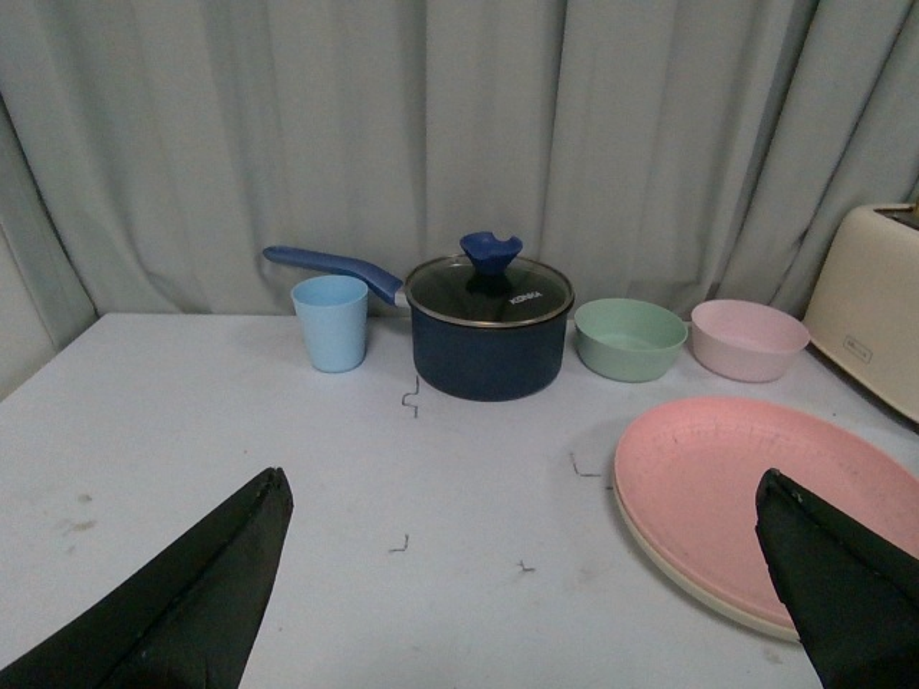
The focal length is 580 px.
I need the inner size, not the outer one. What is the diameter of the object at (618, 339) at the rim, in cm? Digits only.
10.8
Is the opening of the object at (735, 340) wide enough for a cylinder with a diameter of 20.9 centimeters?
no
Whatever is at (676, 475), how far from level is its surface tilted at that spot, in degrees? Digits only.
5
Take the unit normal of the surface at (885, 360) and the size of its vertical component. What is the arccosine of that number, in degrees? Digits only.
89
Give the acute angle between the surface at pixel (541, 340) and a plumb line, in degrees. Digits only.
6
